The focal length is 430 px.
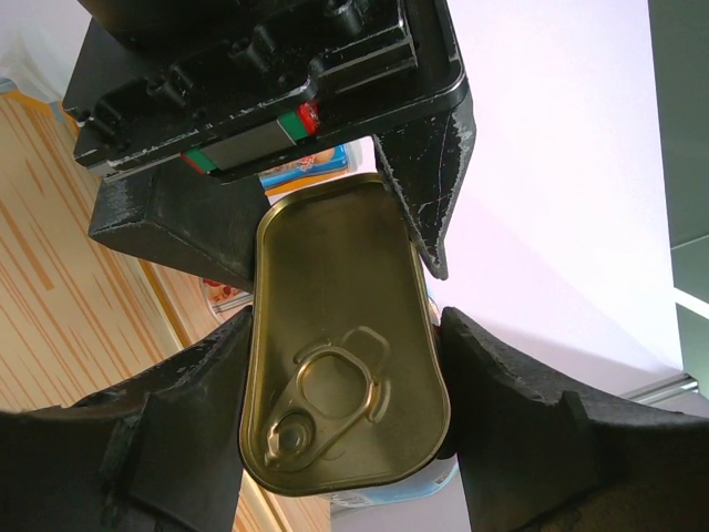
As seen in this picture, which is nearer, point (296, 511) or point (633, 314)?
point (296, 511)

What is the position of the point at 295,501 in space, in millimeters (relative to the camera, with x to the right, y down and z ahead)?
(-49, 184, 335)

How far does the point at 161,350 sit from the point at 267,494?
123mm

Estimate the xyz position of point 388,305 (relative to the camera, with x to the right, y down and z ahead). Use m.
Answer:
(0.009, 0.011, 0.125)

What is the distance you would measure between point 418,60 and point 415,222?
0.04 metres

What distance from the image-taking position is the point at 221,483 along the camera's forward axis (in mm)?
96

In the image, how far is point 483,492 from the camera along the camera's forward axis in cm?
10.0

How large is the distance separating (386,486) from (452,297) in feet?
2.19

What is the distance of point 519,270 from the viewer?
2.439 ft

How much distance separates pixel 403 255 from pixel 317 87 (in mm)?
61

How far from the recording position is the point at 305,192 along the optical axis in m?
0.15

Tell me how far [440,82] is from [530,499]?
0.253 ft

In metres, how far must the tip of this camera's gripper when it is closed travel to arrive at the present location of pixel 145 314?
0.15

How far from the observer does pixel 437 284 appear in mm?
740

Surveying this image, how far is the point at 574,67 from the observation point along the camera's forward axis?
62.3 centimetres

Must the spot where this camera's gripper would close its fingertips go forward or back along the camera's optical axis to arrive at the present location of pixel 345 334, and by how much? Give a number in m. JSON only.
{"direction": "back", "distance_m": 0.026}

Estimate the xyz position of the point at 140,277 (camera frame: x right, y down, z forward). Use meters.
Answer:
(-0.120, 0.007, 0.237)

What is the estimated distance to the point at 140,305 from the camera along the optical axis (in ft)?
0.79

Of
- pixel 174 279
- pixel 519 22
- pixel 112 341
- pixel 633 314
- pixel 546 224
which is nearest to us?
pixel 112 341

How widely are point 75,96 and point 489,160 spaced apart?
0.64 m

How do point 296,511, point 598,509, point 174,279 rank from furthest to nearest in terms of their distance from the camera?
point 296,511 → point 174,279 → point 598,509

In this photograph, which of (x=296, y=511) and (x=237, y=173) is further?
(x=296, y=511)

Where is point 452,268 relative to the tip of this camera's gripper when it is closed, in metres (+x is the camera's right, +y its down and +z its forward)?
(0.161, -0.012, 0.580)

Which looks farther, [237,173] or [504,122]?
[504,122]

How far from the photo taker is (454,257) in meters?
0.72

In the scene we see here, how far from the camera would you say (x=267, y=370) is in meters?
0.12

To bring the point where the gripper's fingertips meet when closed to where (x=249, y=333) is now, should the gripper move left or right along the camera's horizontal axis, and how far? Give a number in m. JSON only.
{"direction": "left", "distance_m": 0.029}
